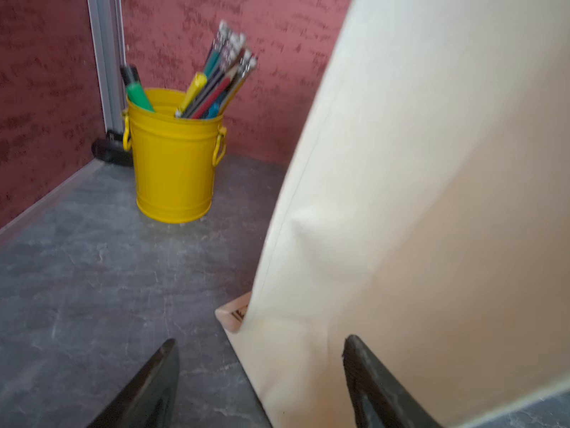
> how far the yellow bucket at pixel (174,163) from the pens at pixel (220,86)
Use cm. Reply in plain English.
Straight-line distance, the yellow bucket at pixel (174,163) to the pens at pixel (220,86): 8.3cm.
> How far away does the point at (65,201) sit from the point where this was shot? Use cm. Answer in a sentence.
The picture puts the point at (65,201) at a depth of 24.8cm.
> Which is more close to camera, the point at (60,65) or the pens at pixel (220,86)? Answer in a sentence.
Of the point at (60,65) and the pens at pixel (220,86), the one in front from the camera's view is the pens at pixel (220,86).
